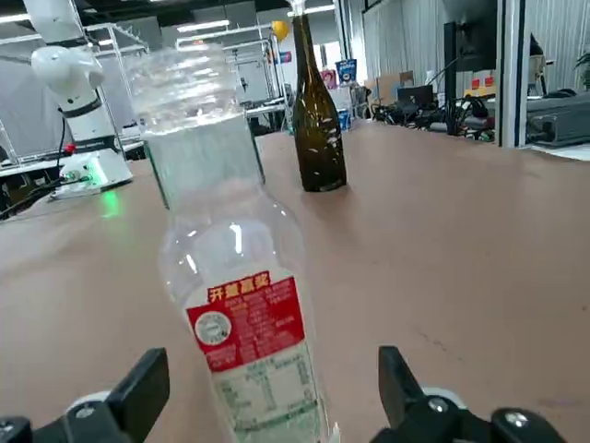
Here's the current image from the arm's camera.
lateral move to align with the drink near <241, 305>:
0.4 in left
